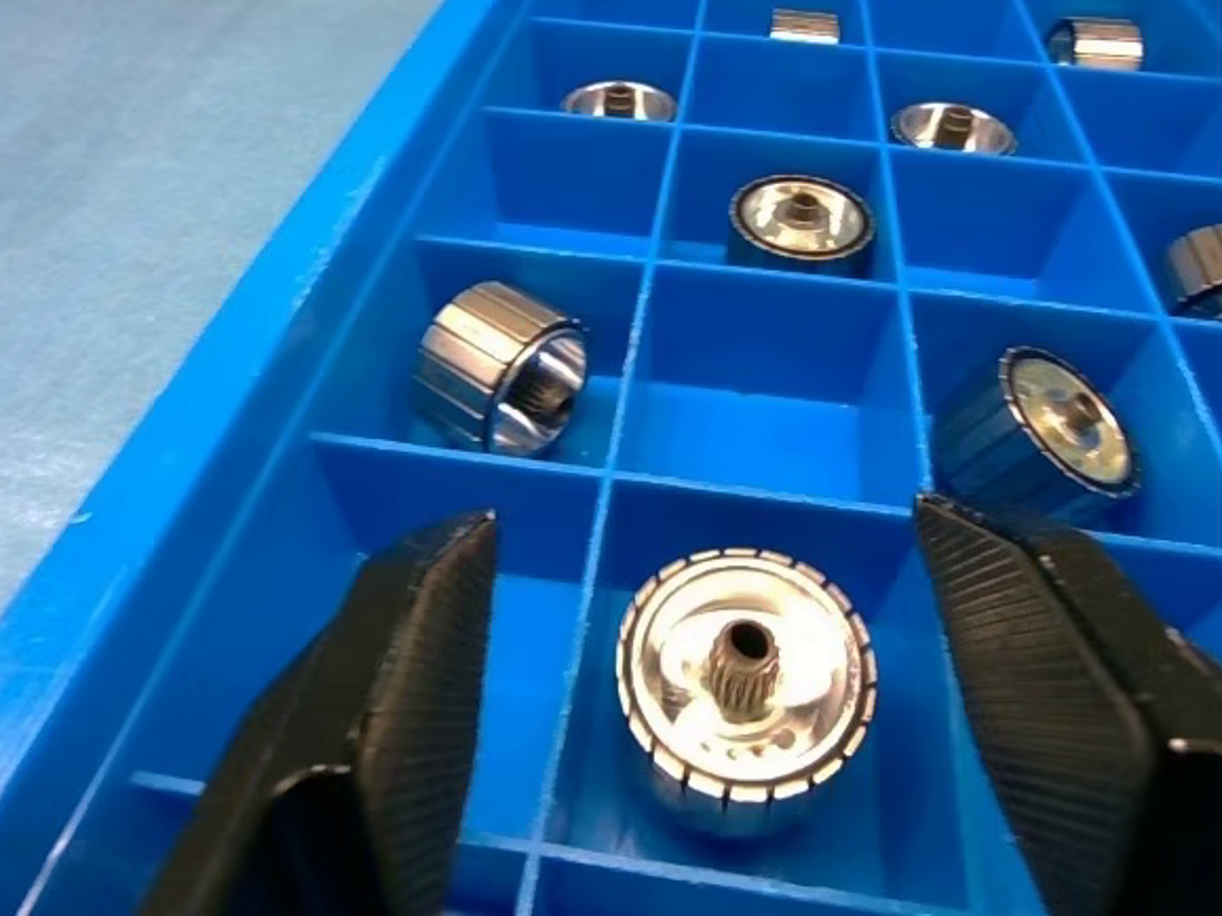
The breadth of the small silver metal roller at (746, 663) is about 3.9 centimetres.
From the viewpoint of this photo, the small silver metal roller at (746, 663) is 12.0 centimetres away.
